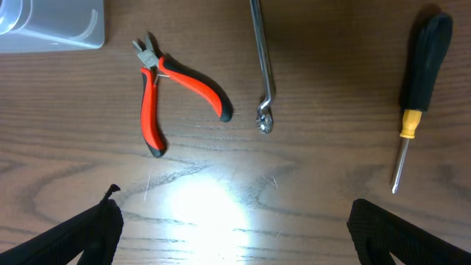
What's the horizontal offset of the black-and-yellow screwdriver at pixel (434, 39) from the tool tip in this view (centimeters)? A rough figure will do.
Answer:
15 cm right
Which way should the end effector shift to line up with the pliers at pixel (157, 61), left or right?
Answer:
Left
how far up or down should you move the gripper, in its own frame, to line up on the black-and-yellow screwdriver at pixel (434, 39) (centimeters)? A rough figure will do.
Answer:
6 cm up
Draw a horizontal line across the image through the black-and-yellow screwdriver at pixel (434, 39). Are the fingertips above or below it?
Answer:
Below
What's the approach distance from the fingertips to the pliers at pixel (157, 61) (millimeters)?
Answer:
144 mm
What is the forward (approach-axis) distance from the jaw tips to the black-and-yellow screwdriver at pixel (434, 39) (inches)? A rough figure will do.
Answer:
5 in
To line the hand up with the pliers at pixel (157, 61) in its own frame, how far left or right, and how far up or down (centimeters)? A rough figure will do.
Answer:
7 cm left / 4 cm up
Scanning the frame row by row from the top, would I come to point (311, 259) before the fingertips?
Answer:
No
